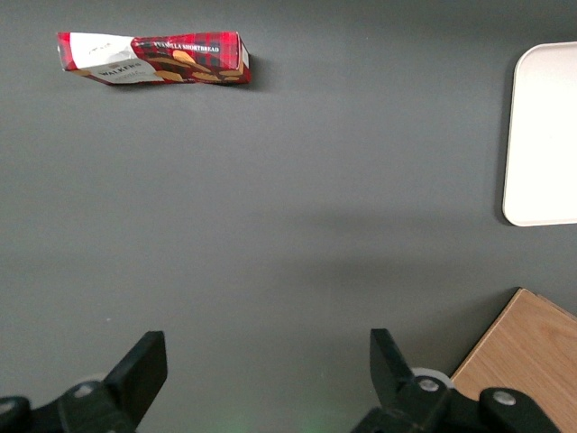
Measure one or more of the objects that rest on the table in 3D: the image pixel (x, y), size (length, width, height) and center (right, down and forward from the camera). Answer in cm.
- red cookie package: [214, 58], [21.6, 5.1, 10.9], [-16.0, -20.0, 45.7] cm

